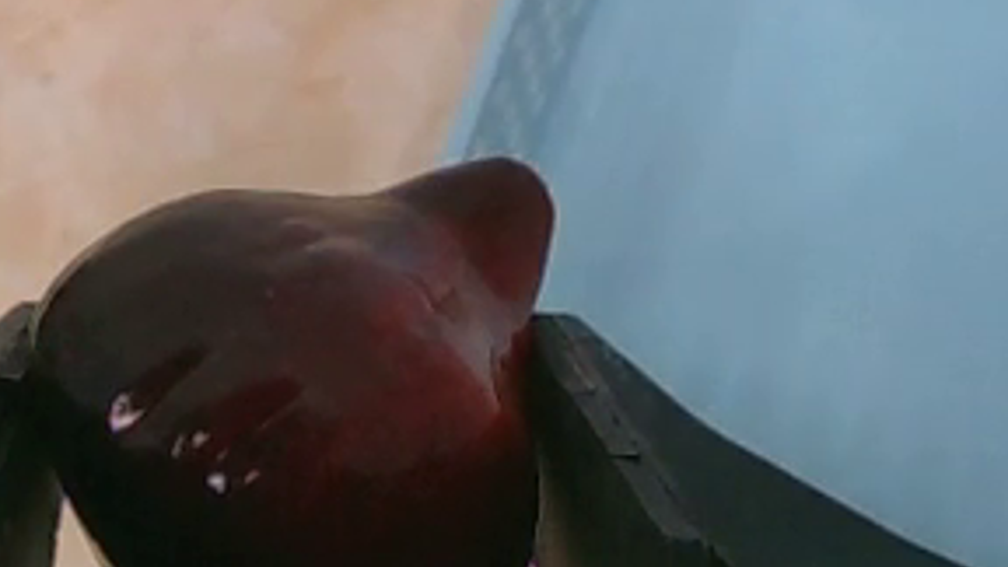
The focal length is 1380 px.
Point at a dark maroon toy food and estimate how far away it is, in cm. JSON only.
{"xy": [278, 376], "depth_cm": 11.7}
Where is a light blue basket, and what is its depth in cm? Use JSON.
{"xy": [978, 54], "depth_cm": 37.8}
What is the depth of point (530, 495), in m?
0.128
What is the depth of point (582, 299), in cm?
37.7
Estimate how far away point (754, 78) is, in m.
0.386
